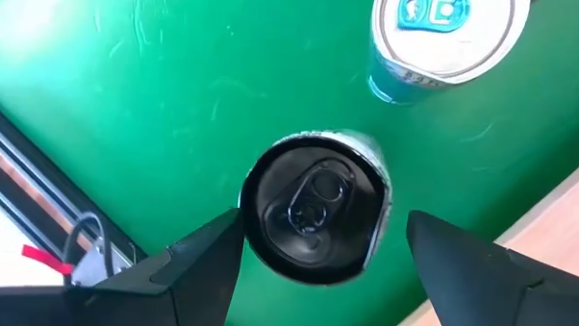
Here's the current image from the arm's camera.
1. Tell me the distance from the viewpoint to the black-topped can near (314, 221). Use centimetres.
Approximately 11.0 cm.
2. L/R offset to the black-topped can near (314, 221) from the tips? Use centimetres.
Left 0.4 cm.
